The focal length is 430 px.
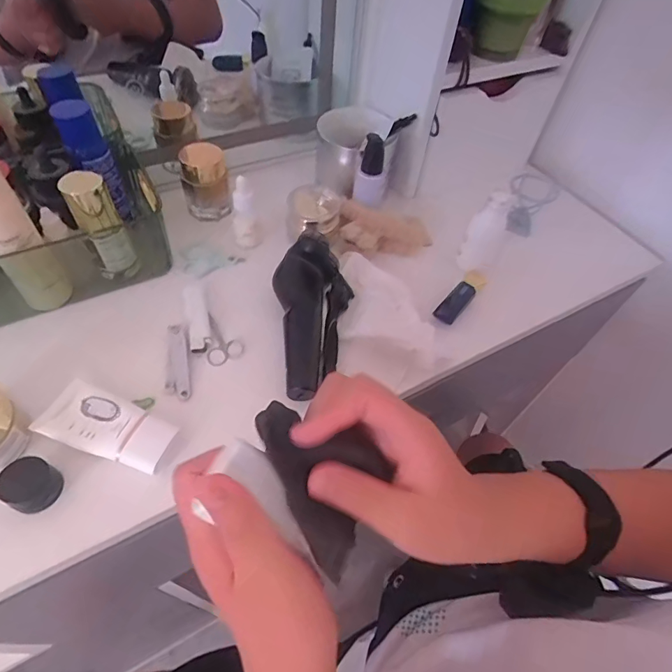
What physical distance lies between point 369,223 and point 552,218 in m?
0.242

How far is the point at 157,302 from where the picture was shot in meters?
0.432

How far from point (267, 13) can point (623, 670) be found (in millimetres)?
890

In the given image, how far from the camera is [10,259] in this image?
367 millimetres

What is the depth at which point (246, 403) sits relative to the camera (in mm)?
371

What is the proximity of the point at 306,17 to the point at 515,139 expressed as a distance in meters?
0.344

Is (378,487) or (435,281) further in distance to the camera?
(435,281)

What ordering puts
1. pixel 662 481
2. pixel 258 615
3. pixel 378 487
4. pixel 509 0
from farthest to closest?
pixel 509 0
pixel 662 481
pixel 378 487
pixel 258 615

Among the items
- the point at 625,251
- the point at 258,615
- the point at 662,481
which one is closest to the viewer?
the point at 258,615

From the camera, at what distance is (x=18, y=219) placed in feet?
1.162

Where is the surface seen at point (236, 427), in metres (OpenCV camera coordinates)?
(-0.083, 0.076, 0.355)

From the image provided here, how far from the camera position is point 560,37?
493 millimetres

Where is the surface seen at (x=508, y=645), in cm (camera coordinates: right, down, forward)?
(10.2, 18.2, 25.1)

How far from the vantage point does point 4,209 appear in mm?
343

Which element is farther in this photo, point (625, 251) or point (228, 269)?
point (625, 251)

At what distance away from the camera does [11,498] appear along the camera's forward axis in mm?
294

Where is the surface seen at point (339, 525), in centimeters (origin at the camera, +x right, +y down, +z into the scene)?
(0.2, 9.9, 22.2)

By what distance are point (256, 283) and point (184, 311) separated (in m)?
0.085

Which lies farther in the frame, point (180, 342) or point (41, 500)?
point (180, 342)

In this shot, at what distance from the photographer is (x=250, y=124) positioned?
0.640 m

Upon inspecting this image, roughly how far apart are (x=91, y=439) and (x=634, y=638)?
364mm

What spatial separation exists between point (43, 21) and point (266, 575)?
2.861 ft

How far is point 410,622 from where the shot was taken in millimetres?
350
